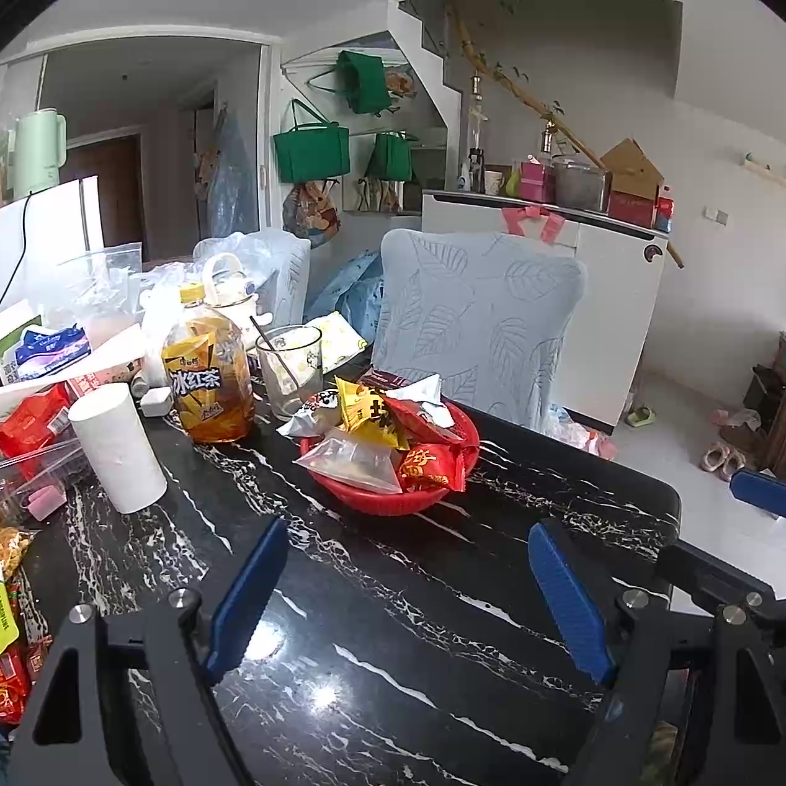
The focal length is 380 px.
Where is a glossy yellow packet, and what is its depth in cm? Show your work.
Pixel: (366, 415)
Opposite edges: (364, 438), (378, 393)
Size in pixels = sqrt((378 - 364)^2 + (438 - 393)^2) = 47 px
Physical size ≈ 4.2 cm
Distance = focal length * physical size / size in pixels = 380 * 4.2 / 47 = 34.0 cm
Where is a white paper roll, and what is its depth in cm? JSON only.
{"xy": [104, 418], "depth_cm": 27.9}
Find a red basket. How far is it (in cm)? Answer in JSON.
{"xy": [370, 502], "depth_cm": 31.4}
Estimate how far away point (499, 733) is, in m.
0.19
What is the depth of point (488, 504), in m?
0.38
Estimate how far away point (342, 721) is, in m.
0.20
